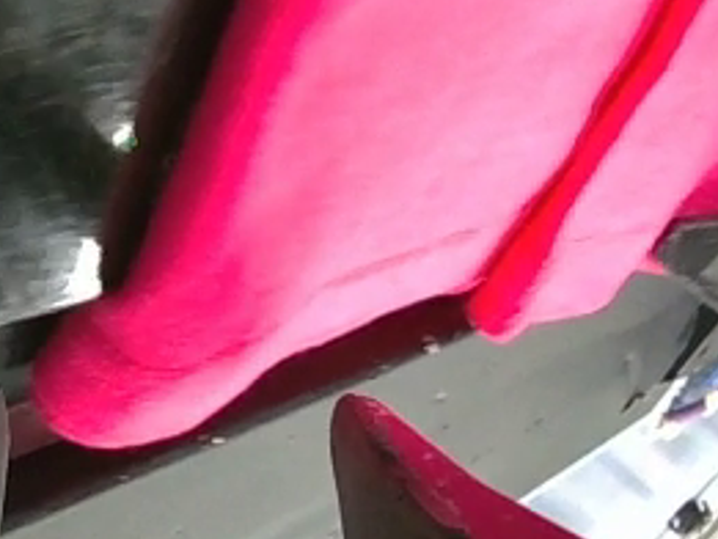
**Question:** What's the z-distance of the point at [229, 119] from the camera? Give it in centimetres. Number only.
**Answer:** 11.8

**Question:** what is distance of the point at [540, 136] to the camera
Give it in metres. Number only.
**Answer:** 0.181

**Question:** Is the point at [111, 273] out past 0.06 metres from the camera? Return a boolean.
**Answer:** True

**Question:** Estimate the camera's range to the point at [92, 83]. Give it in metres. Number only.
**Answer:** 0.105

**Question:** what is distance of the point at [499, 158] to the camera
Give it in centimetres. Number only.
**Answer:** 17.5

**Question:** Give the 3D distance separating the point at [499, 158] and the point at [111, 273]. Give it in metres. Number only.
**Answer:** 0.072

